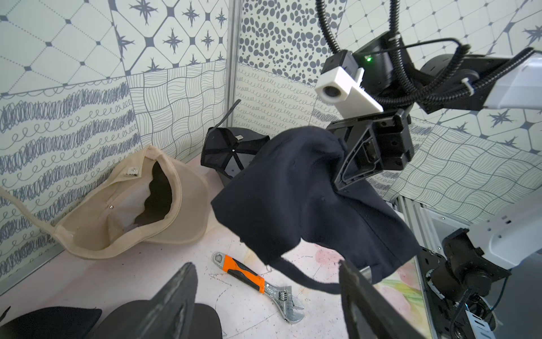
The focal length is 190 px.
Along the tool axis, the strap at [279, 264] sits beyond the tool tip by 1.6 in.
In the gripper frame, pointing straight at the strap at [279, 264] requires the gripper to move down.
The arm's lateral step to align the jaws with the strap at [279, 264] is 0.4 in right.
